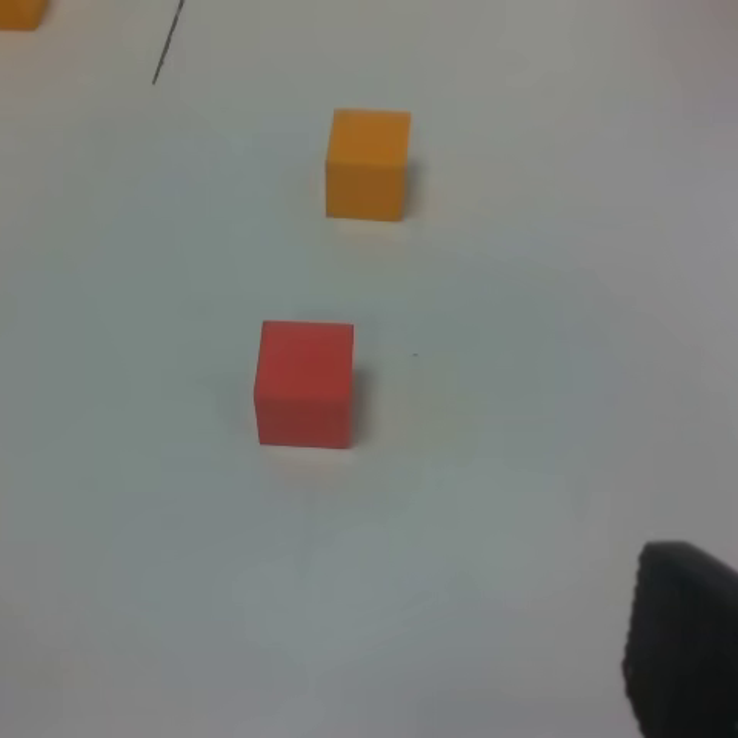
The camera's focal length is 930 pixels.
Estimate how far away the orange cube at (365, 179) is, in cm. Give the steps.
Real size ≈ 5.5 cm
Edge pixels: (364, 218), (369, 111)
Size in pixels = √((369 - 364)² + (218 - 111)²) = 107 px
Distance from the camera = focal length · real size / size in pixels = 930 · 5.5 / 107 = 47.8 cm
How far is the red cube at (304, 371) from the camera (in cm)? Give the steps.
Real size ≈ 5.4 cm
Edge pixels: (302, 446), (306, 321)
Size in pixels = √((306 - 302)² + (446 - 321)²) = 125 px
Distance from the camera = focal length · real size / size in pixels = 930 · 5.4 / 125 = 40.2 cm
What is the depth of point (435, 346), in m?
0.447
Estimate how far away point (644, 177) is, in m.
0.517
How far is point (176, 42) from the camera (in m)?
0.607
